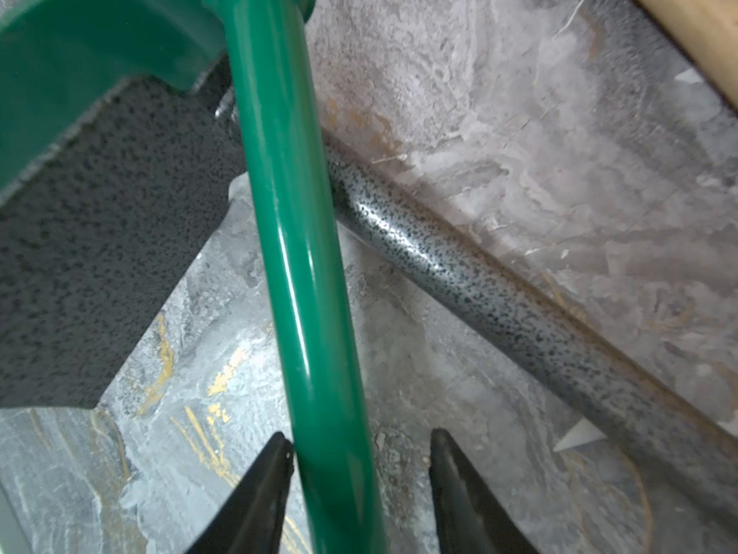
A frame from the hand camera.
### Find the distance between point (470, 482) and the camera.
Roughly 72 mm.

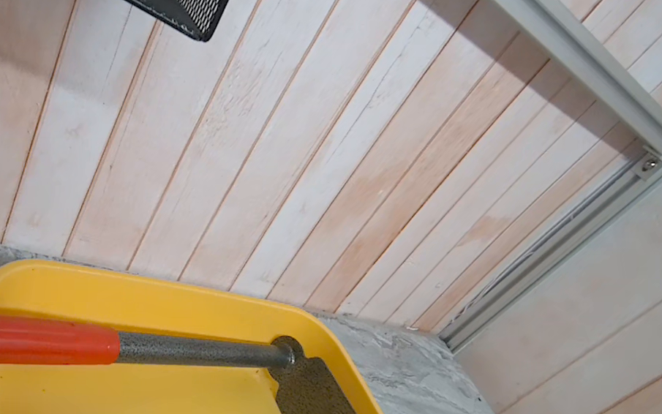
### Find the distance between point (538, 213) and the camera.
Roughly 839 mm.

